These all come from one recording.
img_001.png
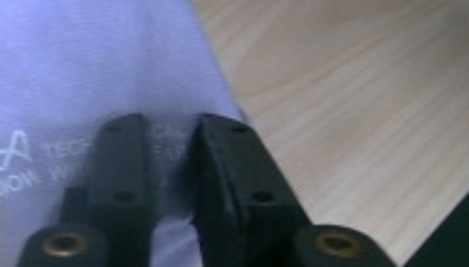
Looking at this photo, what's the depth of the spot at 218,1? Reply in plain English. The distance between the lens and the spot at 218,1 is 5.7 inches.
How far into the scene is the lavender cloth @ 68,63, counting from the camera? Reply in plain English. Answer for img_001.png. The range from the camera to the lavender cloth @ 68,63 is 3.3 inches.
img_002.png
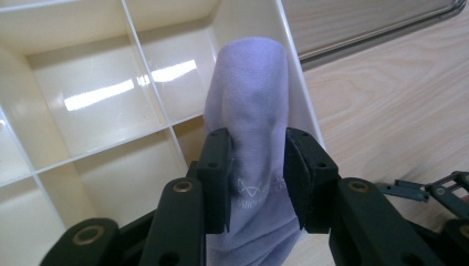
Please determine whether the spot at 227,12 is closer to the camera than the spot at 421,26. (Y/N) Y
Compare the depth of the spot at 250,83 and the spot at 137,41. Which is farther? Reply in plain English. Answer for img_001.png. Comparing how far the spot at 250,83 and the spot at 137,41 are from the camera, the farther is the spot at 250,83.
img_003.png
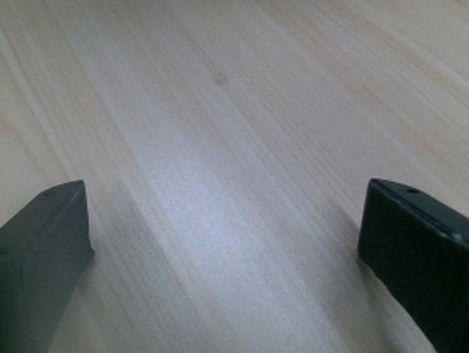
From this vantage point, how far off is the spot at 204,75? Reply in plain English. In camera coordinates, the spot at 204,75 has a depth of 5.4 inches.
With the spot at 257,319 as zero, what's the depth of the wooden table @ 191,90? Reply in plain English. Along the optical axis, the wooden table @ 191,90 lies beyond the spot at 257,319 by 1.5 inches.
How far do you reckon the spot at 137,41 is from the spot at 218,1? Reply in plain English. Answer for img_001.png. The spot at 218,1 lies at a distance from the spot at 137,41 of about 2.3 inches.
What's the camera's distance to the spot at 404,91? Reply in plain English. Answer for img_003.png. The camera is separated from the spot at 404,91 by 5.5 inches.
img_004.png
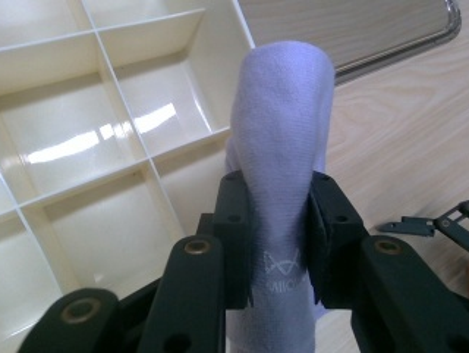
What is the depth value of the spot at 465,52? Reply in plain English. The spot at 465,52 appears at a camera distance of 13.0 inches.
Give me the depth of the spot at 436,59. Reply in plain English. The camera is separated from the spot at 436,59 by 12.3 inches.
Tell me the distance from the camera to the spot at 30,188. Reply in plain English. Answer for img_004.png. The distance from the camera to the spot at 30,188 comes out to 6.6 inches.
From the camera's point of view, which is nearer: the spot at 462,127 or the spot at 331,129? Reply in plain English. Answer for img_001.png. When the spot at 462,127 and the spot at 331,129 are compared by distance to the camera, the closer is the spot at 331,129.
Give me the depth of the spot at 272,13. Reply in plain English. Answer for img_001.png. In camera coordinates, the spot at 272,13 has a depth of 6.1 inches.
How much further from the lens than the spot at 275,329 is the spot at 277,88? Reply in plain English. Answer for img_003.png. Along the optical axis, the spot at 277,88 lies beyond the spot at 275,329 by 1.6 inches.
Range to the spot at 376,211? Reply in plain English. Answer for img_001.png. The camera sees the spot at 376,211 at a depth of 6.7 inches.
